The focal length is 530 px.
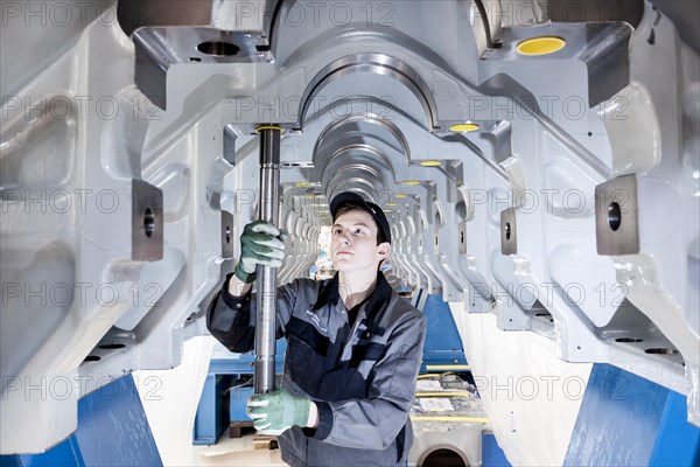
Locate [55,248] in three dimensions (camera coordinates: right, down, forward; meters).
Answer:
(-0.52, 0.03, 0.93)

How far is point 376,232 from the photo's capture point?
2059mm

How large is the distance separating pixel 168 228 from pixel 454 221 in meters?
1.94

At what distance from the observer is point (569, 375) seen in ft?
7.79

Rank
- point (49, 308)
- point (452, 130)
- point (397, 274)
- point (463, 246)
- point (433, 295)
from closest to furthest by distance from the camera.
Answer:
point (49, 308) → point (452, 130) → point (463, 246) → point (433, 295) → point (397, 274)

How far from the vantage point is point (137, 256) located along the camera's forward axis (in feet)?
3.18

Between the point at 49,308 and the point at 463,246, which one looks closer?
the point at 49,308

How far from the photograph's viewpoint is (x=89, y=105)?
936mm

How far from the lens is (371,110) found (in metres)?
2.51

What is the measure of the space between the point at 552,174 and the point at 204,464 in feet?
13.8

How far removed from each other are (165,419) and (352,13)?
224 centimetres

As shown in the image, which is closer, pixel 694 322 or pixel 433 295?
pixel 694 322

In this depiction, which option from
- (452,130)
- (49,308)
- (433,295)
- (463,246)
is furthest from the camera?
(433,295)

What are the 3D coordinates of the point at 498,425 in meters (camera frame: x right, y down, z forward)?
(1.02, 1.32, 3.67)

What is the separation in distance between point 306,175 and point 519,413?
77.0 inches

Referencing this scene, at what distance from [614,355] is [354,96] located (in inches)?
58.7

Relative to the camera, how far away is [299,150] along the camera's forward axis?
2.31 meters

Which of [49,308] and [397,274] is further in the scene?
[397,274]

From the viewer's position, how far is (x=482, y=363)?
4.04 meters

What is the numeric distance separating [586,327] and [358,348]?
0.77m

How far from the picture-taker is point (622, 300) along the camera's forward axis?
1812 millimetres

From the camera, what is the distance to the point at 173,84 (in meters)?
1.91

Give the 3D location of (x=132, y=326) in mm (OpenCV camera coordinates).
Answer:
(-786, 335, 1926)
